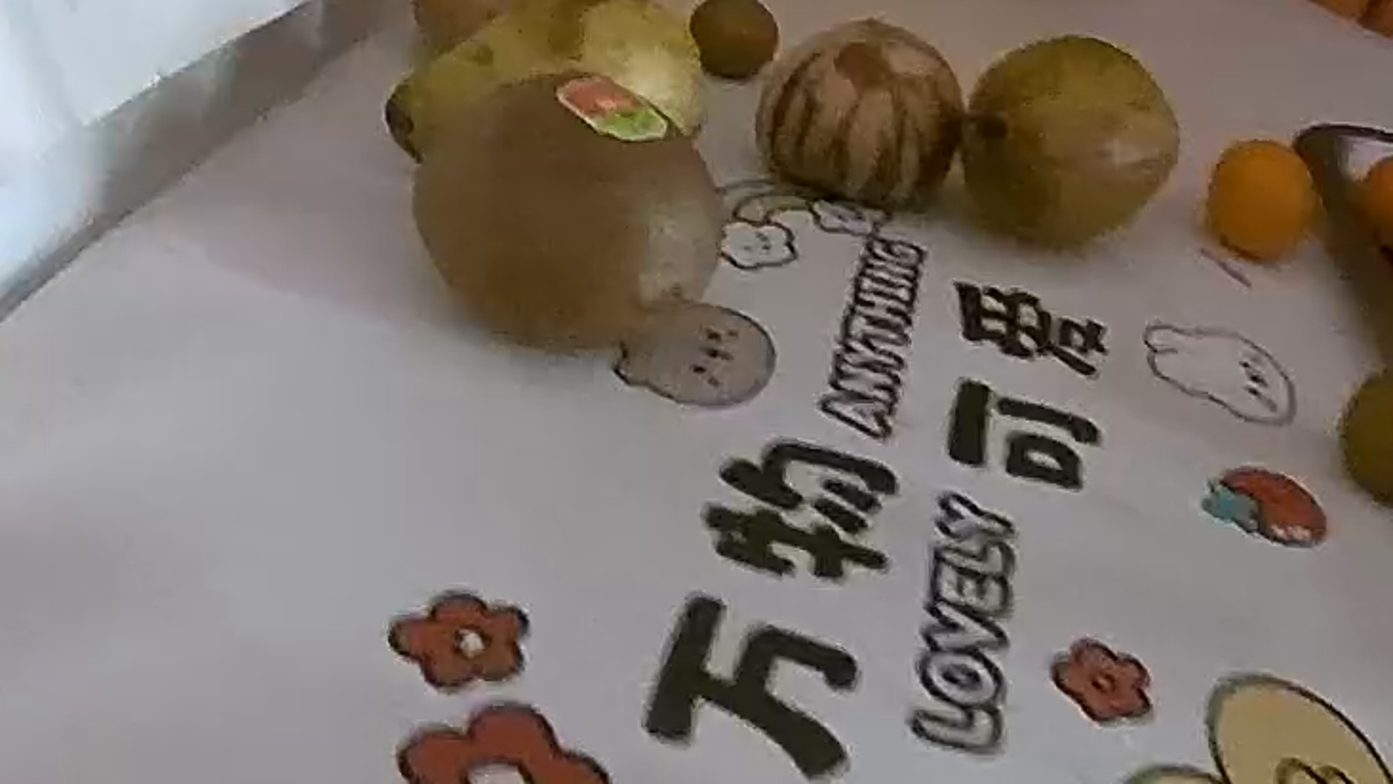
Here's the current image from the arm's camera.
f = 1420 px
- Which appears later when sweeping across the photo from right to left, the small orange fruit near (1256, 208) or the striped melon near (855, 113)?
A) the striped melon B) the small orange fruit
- A
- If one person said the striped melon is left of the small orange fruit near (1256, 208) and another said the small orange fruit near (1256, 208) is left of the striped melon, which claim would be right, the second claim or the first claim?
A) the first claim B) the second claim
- A
